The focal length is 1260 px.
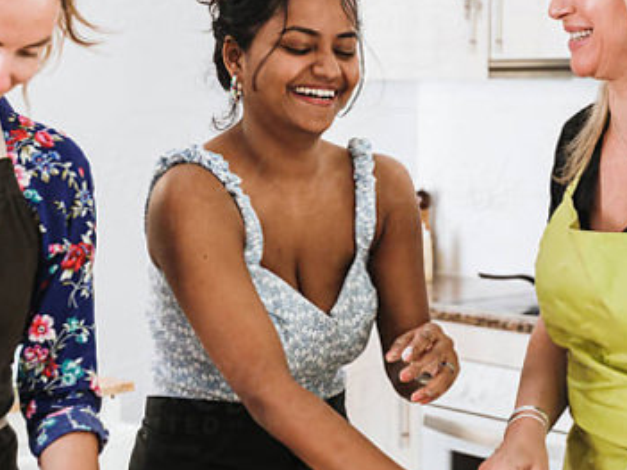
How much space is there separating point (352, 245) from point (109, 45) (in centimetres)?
270

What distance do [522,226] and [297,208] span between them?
196 cm

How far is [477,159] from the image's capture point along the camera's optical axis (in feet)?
11.4

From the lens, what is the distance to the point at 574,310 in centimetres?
138

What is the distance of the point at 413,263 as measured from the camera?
1.56m

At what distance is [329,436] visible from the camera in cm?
131

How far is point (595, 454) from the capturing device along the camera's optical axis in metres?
1.39

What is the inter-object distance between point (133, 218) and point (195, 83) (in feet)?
1.69

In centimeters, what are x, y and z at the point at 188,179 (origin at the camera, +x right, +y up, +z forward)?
(-14, 6, 143)

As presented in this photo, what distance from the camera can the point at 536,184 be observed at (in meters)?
3.34

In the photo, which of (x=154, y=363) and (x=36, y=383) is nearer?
(x=36, y=383)

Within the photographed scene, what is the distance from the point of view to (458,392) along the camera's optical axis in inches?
115

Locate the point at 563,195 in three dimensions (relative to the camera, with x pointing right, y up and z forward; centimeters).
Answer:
(29, 5, 149)

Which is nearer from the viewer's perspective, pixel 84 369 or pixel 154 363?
pixel 84 369

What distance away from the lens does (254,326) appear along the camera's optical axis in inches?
52.8

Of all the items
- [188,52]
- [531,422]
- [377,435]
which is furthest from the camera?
[188,52]

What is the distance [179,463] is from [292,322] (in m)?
0.23

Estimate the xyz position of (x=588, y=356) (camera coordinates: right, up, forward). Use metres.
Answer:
(0.30, -0.13, 1.39)

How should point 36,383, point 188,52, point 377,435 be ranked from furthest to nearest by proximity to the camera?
1. point 188,52
2. point 377,435
3. point 36,383

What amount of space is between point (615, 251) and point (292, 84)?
400mm

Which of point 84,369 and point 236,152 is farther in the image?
point 236,152

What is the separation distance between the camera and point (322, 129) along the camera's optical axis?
1465 millimetres

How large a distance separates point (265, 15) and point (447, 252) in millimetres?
2170
